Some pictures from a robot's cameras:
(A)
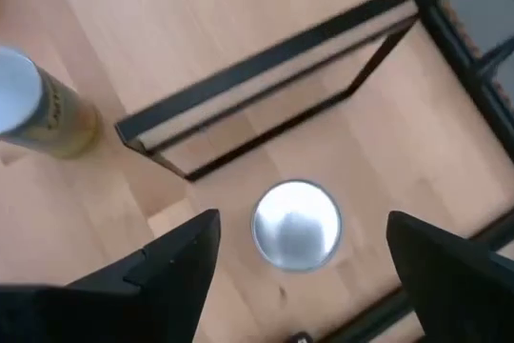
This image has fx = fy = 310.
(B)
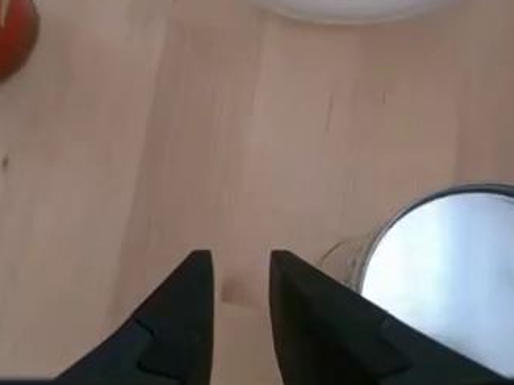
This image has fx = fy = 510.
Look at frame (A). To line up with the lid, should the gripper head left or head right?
Left.
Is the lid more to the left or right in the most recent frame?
Right.
